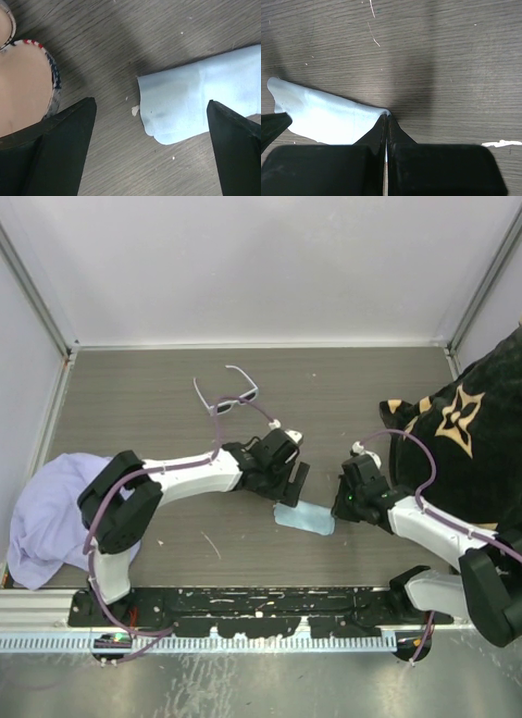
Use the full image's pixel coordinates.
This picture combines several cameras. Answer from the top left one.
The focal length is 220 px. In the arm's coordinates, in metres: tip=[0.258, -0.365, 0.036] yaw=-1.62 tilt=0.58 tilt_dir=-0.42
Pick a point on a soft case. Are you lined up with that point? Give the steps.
Soft case: at (6, 83)
Where the gripper would land: (145, 93)
Error right in the picture: about -0.089 m
Error up in the picture: about 0.016 m
Picture right, in the arm's axes = (cos(yaw), sin(yaw)) = (cos(-1.62), sin(-1.62)) = (-0.049, -0.999)
Picture up, in the arm's axes = (-sin(yaw), cos(yaw)) = (0.999, -0.049)
Move = error right * picture right + error up * picture up = -0.089 * (-0.049, -0.999) + 0.016 * (0.999, -0.049) = (0.020, 0.088) m
Goal = tip + move = (0.258, -0.365) + (0.020, 0.088) = (0.278, -0.277) m
Length of the move = sqrt(0.020^2 + 0.088^2) = 0.090 m
Lined up (within 0.02 m)? 0.090 >= 0.02, so no
